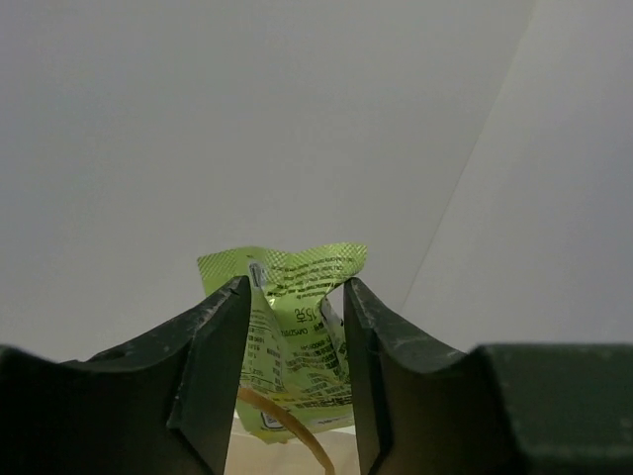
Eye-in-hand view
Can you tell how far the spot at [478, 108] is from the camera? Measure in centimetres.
Approximately 52.3 centimetres
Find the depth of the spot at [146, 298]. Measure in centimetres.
Approximately 37.6 centimetres
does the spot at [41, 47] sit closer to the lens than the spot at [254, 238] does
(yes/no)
Yes
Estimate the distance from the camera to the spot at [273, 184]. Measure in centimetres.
Approximately 39.7 centimetres
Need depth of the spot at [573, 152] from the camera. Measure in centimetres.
Approximately 45.8 centimetres
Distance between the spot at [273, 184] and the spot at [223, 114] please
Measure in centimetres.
Approximately 8.9 centimetres
